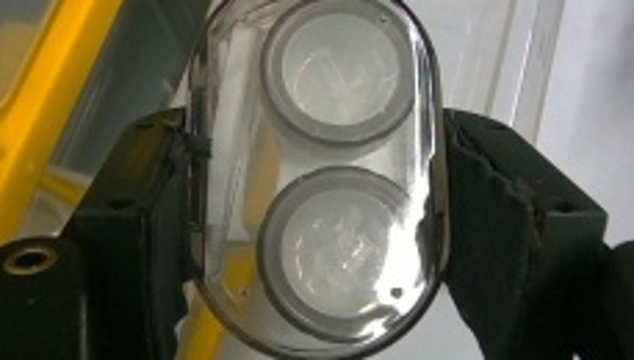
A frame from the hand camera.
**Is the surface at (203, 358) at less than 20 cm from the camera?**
no

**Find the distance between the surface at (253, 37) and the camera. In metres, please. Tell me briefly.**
Measured from the camera, the surface at (253, 37) is 0.089 m away.

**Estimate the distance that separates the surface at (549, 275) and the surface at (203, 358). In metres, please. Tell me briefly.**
A string stretched from the surface at (549, 275) to the surface at (203, 358) would measure 0.246 m.

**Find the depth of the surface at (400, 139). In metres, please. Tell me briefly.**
The estimated depth of the surface at (400, 139) from the camera is 0.085 m.

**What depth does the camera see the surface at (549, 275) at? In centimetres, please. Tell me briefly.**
The surface at (549, 275) has a depth from the camera of 7.2 cm.

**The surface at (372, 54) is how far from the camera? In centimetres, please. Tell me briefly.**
The camera is separated from the surface at (372, 54) by 8.5 cm.

